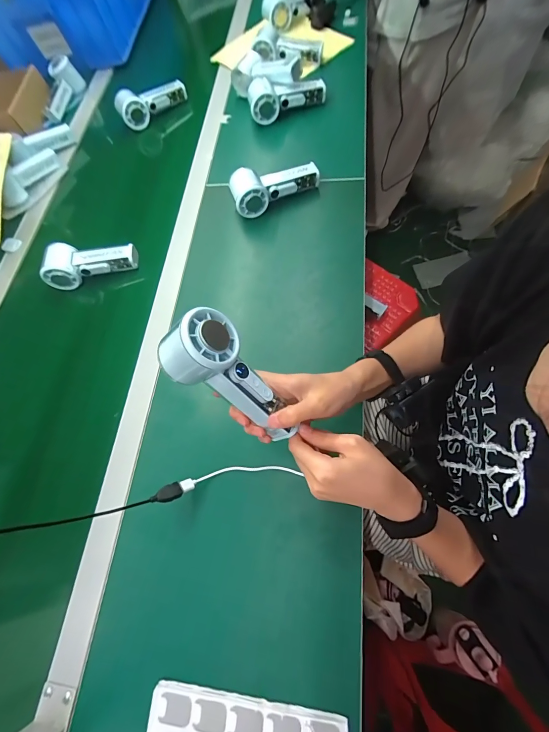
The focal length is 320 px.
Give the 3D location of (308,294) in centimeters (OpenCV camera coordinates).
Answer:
(5.2, -11.0, 49.1)

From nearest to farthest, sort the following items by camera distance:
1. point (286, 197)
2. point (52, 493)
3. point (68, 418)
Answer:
point (286, 197) < point (52, 493) < point (68, 418)

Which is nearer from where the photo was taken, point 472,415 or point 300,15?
point 472,415

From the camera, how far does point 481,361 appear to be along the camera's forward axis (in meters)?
0.320

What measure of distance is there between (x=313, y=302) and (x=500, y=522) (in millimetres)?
339

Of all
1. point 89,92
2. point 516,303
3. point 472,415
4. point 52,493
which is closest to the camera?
point 516,303

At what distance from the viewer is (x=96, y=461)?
0.740 meters

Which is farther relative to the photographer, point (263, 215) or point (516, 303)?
point (263, 215)

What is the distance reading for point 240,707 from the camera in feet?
1.043

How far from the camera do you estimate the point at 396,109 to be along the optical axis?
0.904m

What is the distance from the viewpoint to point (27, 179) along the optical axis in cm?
69.6

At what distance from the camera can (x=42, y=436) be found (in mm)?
693

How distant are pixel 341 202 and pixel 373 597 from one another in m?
0.941

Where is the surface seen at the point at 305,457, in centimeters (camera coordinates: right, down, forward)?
(2.9, 8.6, 29.8)

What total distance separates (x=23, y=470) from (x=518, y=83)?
73.44 inches

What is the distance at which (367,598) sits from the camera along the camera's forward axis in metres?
0.822

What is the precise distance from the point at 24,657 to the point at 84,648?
72.6 centimetres

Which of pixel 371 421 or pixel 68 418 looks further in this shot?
pixel 68 418

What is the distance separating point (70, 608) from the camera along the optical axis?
0.380 metres

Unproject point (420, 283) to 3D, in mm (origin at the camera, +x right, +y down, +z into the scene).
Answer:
(607, -345, 1326)

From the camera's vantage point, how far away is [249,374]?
0.983 ft

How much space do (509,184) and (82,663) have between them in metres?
1.778

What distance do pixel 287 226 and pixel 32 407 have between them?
0.659 meters
